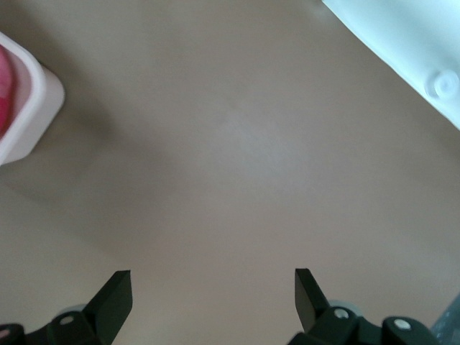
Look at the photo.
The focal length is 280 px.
> Find the offset of the box at [32, 107] from the fingertip point, expressed in the gripper frame. (in cm) Roughly is fine. Reply in plain English.
28 centimeters left, 13 centimeters up and 27 centimeters forward from the fingertips.
